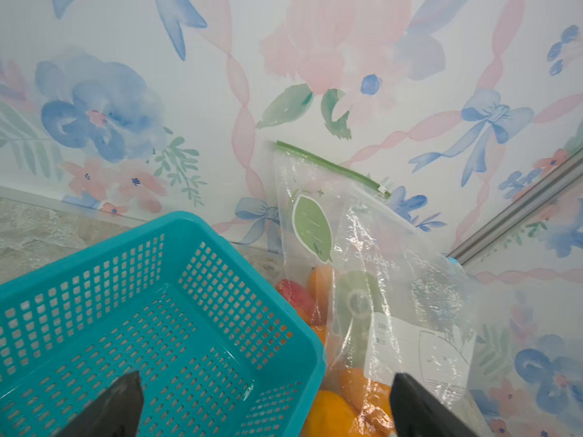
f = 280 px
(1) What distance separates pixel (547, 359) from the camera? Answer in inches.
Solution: 22.9 inches.
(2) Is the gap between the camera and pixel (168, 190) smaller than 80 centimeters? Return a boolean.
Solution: True
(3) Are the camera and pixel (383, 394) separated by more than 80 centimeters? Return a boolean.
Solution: False
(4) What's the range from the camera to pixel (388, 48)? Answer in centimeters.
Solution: 39.7 centimeters.
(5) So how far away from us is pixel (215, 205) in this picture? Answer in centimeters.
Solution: 49.6 centimeters.
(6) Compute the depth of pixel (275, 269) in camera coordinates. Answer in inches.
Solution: 21.9 inches.
